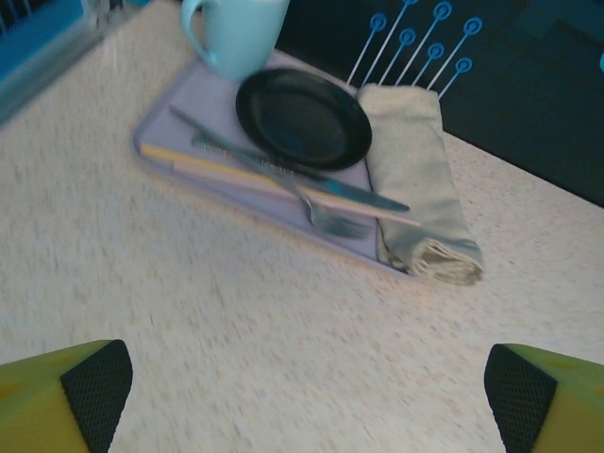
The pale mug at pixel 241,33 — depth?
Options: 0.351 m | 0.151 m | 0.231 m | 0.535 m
0.351 m
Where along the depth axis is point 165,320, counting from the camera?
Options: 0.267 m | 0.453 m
0.267 m
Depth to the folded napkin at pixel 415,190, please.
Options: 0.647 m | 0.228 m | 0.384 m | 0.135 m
0.384 m
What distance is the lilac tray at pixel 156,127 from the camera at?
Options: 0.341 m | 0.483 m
0.341 m
